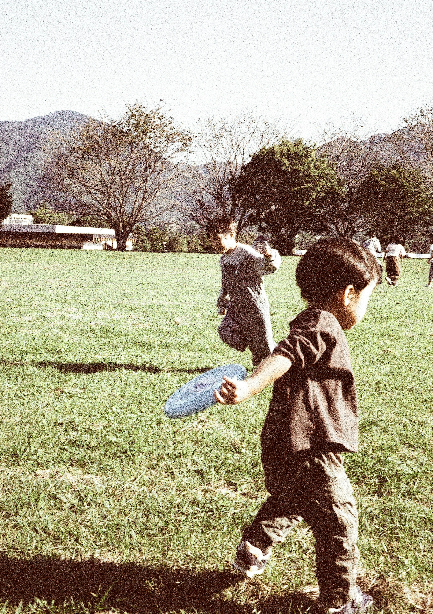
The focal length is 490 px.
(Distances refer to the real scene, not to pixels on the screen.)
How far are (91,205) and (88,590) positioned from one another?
4216 centimetres

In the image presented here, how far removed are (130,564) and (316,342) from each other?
1544mm

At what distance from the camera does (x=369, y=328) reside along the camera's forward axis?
8.59 metres

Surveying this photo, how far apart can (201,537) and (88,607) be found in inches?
26.8

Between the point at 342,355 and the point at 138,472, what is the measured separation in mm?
1953

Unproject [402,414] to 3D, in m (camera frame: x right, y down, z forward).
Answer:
(1.69, 0.97, 4.44)

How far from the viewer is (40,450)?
358 cm

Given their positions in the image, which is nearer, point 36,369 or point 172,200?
point 36,369

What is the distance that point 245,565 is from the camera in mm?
2266

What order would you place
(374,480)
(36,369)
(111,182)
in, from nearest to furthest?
1. (374,480)
2. (36,369)
3. (111,182)

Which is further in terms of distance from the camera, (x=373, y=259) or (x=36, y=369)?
(x=36, y=369)

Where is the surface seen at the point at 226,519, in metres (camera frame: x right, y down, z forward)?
(0.06, 1.22, 2.82)

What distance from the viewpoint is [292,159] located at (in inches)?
1583

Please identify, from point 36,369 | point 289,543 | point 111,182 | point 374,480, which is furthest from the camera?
point 111,182

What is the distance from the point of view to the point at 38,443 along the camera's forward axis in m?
3.69

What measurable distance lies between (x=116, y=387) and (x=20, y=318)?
184 inches

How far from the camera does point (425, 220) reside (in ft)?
135

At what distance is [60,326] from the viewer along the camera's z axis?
8289 millimetres

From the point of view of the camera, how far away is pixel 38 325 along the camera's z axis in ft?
27.2

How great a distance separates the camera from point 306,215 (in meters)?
41.7

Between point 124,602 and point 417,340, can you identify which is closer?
point 124,602

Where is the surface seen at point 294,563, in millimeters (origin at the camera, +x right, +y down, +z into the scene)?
(398, 1300, 2492)

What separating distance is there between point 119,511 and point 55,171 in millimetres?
39999
